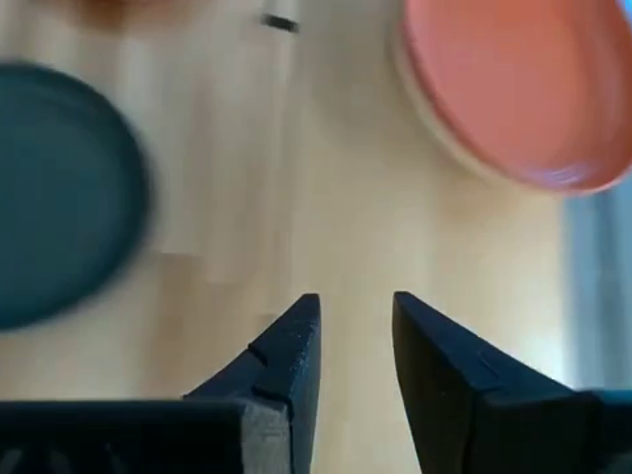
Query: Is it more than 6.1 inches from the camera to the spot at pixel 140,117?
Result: Yes
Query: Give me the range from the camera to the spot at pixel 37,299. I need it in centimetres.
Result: 30.7 centimetres
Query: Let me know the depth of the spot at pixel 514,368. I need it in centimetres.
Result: 6.7 centimetres
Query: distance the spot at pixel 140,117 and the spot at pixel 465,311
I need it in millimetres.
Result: 351 millimetres
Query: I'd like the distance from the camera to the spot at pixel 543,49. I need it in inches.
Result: 12.2 inches
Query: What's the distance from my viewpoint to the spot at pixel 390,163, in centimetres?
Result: 43.0 centimetres
